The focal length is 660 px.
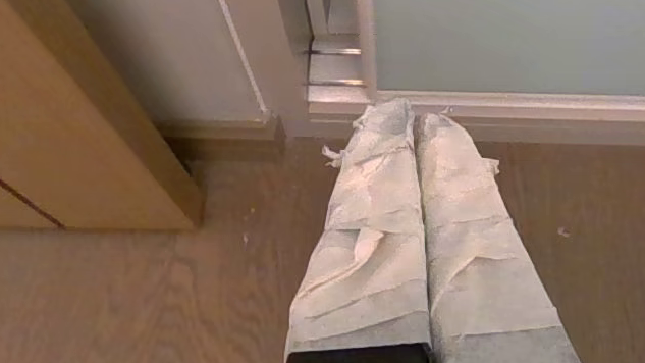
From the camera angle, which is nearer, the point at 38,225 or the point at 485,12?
the point at 485,12

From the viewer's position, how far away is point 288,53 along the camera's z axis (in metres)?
0.648

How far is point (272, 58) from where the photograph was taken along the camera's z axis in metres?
0.652

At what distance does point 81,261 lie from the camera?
77.9 centimetres

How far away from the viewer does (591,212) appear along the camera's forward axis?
74.0 centimetres

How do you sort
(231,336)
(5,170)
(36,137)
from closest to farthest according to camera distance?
(36,137) < (5,170) < (231,336)

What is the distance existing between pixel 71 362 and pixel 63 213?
6.36 inches

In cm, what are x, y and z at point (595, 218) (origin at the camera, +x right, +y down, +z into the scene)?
(30.7, 4.2, 73.8)

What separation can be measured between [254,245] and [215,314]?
0.285 feet

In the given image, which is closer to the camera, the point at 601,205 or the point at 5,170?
the point at 5,170

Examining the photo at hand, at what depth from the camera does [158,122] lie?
760mm

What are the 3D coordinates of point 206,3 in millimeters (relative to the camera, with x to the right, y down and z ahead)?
(-98, -151, 563)

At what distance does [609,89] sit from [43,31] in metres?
0.562

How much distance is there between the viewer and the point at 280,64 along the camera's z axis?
2.171 feet

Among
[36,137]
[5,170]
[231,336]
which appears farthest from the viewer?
[231,336]

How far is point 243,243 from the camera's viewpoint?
768 millimetres

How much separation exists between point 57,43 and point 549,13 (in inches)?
16.16

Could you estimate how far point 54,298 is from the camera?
2.510 feet

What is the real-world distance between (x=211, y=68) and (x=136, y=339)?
308 mm

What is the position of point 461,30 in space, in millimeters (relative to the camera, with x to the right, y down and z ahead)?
(132, -143, 619)

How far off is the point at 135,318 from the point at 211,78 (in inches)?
11.09

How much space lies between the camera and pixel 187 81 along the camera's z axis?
2.225ft
